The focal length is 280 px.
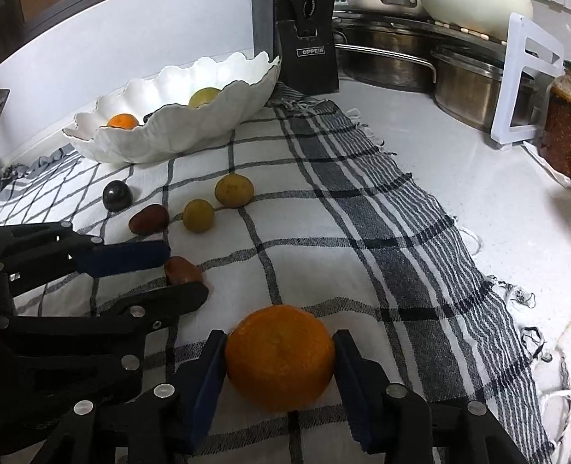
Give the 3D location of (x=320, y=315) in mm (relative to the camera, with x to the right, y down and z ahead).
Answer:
(17, 42, 137)

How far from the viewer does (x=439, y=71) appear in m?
0.306

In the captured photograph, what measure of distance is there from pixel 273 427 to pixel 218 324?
6.0cm

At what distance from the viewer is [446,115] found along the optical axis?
32.3cm

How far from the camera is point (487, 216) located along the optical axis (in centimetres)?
18.1

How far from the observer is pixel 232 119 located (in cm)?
25.5

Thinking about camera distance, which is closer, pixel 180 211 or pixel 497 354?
pixel 497 354

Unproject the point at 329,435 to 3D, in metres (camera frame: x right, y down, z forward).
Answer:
(0.019, 0.083, 0.094)

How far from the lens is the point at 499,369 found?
10.0 cm

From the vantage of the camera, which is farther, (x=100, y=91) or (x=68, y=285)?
(x=100, y=91)

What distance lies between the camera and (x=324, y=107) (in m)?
0.325

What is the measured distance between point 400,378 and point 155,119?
245mm

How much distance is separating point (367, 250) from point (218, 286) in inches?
3.55

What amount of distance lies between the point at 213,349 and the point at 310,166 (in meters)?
0.177

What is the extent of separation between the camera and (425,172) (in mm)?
223

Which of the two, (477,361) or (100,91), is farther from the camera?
(100,91)

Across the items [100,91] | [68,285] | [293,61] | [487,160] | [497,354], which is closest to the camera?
[497,354]

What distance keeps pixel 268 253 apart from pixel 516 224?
0.197 metres

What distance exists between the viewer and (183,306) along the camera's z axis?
13.4cm

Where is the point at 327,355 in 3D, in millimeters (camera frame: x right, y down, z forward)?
(16, 45, 96)

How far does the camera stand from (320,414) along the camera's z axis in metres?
0.102

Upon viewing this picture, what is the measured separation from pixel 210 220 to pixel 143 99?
0.335 meters

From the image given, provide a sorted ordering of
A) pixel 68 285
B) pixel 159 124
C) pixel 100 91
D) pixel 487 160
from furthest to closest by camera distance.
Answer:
pixel 100 91, pixel 487 160, pixel 159 124, pixel 68 285
